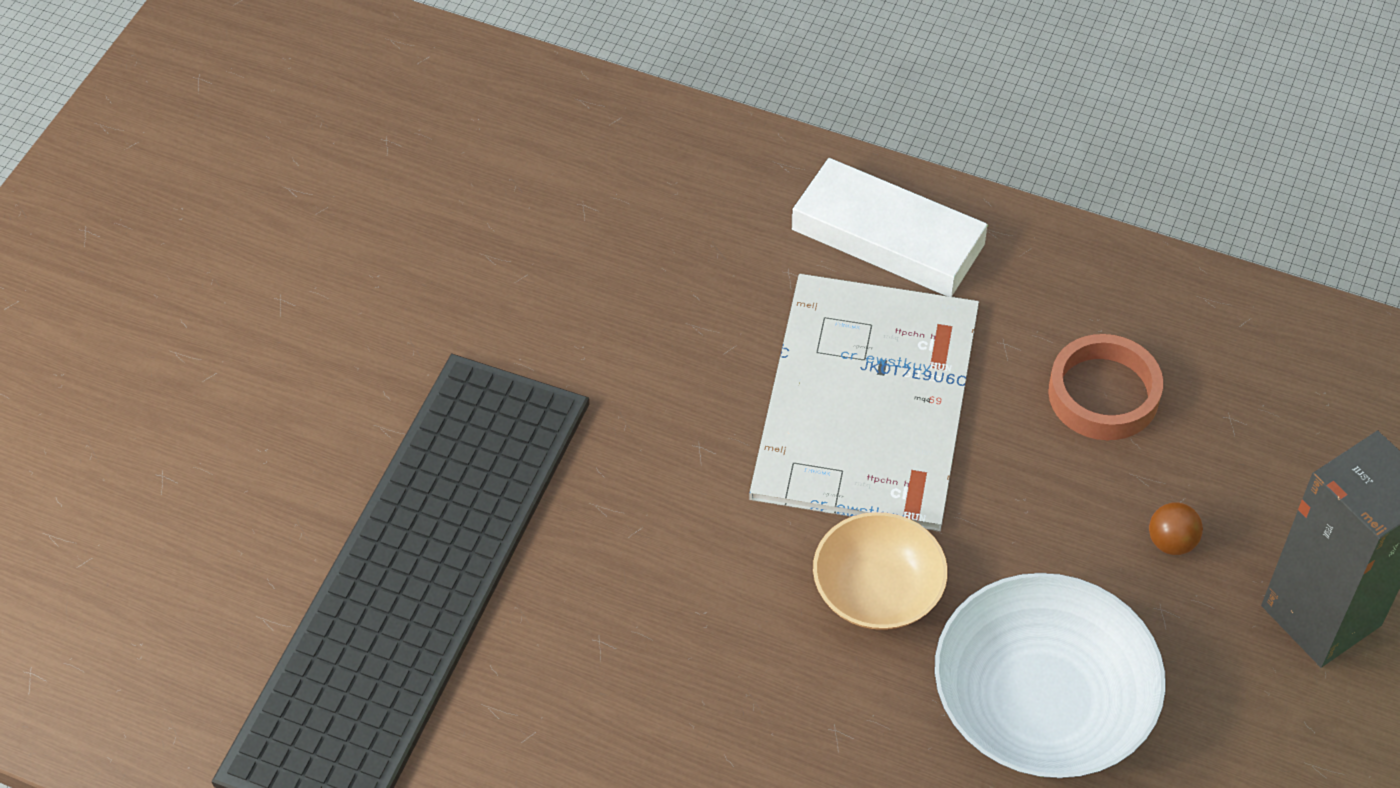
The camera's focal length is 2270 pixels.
Operator: Before the grasp: does the box at column 889, row 227 fit within a 0.15 feet grip aperture? Answer yes or no.
Robot: no
Operator: Is the bowl at column 1050, row 675's width bigger than 1 foot? Answer yes or no.
Robot: no
Operator: Estimate the distance between the camera and the bowl at column 1050, row 675. Roughly is fine. Tell me briefly.
Robot: Estimated at 6 feet.
Operator: How far back from the lens is the roll of tape at column 1112, row 352? Roughly is fine. Tell me briefly.
Robot: The depth is 6 feet.
Operator: Quick one: is the roll of tape at column 1112, row 352 under 0.1 feet wide? Answer yes or no.
Robot: no
